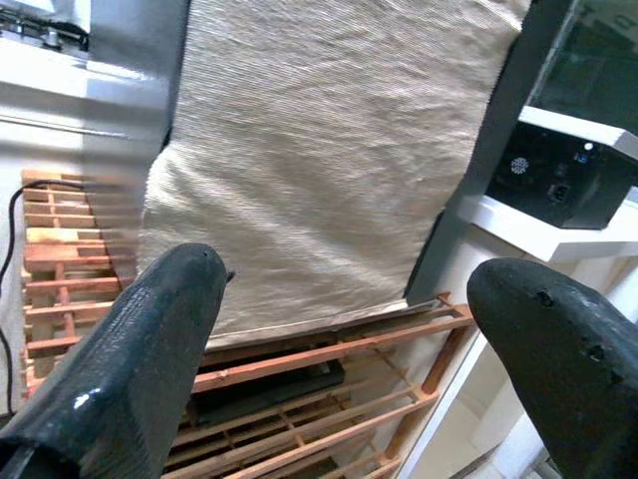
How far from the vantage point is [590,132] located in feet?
1.92

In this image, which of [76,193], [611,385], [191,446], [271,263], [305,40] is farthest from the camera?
[76,193]

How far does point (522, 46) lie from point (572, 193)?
0.998 feet

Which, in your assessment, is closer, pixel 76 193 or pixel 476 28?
pixel 476 28

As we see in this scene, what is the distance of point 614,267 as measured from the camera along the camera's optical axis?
0.84 metres

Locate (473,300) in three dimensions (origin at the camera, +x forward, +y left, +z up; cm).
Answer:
(10.2, -4.0, -1.7)

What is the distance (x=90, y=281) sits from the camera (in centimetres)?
41.6

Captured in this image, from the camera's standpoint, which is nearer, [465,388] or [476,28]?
[476,28]

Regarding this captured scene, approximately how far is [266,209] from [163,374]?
25.2cm

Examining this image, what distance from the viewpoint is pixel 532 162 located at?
65.1 cm

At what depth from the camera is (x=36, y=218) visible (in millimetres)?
494

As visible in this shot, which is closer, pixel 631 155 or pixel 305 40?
pixel 305 40

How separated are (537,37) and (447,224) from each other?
0.21 metres

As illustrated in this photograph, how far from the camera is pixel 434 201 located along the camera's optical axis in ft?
1.43

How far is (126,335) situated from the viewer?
0.199 ft

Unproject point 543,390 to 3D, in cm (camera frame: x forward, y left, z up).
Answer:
(7.6, -4.3, -3.0)

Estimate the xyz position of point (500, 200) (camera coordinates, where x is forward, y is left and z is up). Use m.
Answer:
(0.692, -0.317, 0.056)

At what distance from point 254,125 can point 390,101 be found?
12.1 centimetres

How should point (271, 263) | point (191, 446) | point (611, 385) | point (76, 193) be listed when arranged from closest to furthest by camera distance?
1. point (611, 385)
2. point (271, 263)
3. point (191, 446)
4. point (76, 193)

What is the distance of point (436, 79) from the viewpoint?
1.157ft

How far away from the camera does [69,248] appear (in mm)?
458

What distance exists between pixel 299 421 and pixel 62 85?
0.60 m

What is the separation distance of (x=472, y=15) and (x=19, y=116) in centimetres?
61.6
